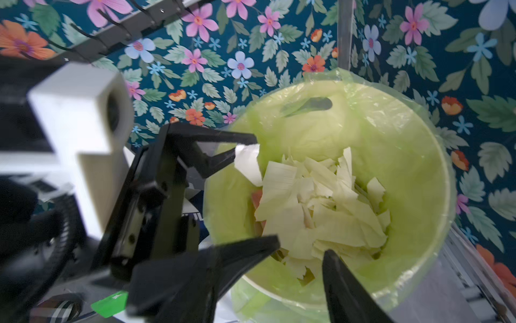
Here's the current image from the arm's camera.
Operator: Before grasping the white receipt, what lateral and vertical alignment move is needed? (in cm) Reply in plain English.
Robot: 2.1 centimeters left and 1.1 centimeters up, then it's aligned.
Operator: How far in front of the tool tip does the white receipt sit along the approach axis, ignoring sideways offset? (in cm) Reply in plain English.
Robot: 10.0 centimeters forward.
